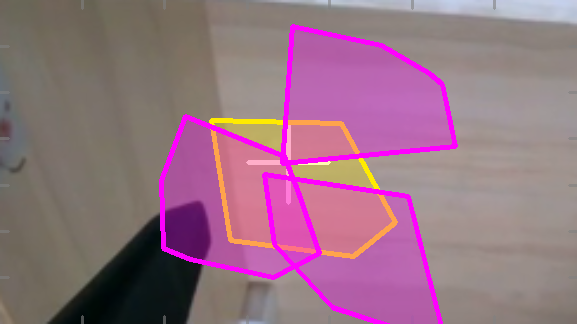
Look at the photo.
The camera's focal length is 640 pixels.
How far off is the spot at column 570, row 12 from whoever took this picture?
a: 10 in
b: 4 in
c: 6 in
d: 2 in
a: 10 in

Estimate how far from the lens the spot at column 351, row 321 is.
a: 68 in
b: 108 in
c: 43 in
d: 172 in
c: 43 in

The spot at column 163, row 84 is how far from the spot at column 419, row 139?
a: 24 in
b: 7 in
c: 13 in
c: 13 in

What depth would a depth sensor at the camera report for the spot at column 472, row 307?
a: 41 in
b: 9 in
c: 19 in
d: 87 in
a: 41 in

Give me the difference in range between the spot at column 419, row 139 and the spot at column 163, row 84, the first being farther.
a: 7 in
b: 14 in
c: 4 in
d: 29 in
a: 7 in

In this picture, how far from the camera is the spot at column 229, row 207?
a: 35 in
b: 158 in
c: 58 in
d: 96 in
a: 35 in

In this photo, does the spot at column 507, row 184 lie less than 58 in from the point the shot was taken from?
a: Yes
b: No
a: Yes

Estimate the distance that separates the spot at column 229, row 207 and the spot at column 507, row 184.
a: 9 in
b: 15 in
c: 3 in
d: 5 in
b: 15 in

